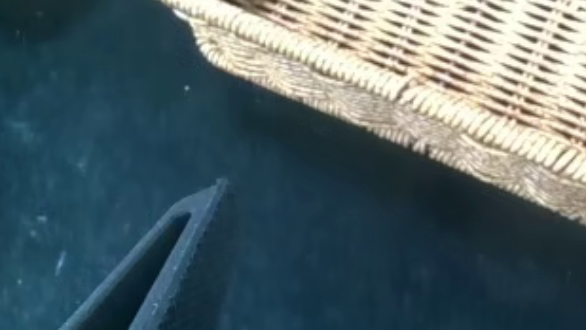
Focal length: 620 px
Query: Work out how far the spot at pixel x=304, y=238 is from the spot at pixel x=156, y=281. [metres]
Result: About 0.171 metres
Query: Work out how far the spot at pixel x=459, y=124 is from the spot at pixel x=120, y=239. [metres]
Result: About 0.175 metres
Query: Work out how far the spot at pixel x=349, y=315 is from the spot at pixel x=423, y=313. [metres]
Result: About 0.031 metres
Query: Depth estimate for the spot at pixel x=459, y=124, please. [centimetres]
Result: About 19.2 centimetres
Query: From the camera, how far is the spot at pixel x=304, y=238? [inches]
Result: About 10.6 inches
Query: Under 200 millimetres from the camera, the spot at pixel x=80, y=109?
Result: No
